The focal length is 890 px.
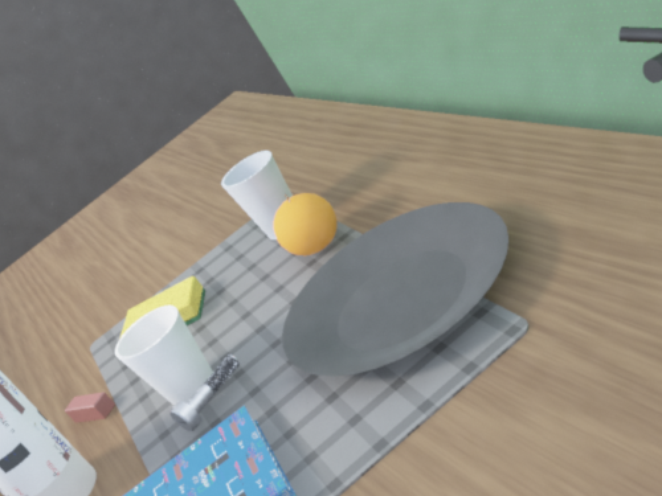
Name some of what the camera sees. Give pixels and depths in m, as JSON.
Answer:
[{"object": "plate", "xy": [395, 289], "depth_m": 0.867}, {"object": "bolt", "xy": [203, 396], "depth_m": 0.868}, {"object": "cup", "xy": [166, 357], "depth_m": 0.874}]

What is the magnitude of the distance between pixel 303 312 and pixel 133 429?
0.221m

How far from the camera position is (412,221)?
0.923m

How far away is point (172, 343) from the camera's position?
2.870 ft

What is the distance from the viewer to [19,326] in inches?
54.01

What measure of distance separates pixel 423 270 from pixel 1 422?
41.9 centimetres

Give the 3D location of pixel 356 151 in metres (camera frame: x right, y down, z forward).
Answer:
(0.035, -0.131, 1.212)

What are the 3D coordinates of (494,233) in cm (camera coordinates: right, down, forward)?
(15.0, -1.3, 82.1)

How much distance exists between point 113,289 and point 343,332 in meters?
0.541

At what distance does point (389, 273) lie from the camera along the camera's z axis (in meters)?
0.896

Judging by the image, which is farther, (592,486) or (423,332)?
(423,332)

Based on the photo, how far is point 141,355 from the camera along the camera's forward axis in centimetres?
86.4

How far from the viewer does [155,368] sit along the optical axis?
2.874 ft

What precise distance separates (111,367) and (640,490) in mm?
695

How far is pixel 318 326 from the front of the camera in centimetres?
87.5

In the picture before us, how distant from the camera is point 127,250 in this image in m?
1.383

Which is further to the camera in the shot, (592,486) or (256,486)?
(256,486)
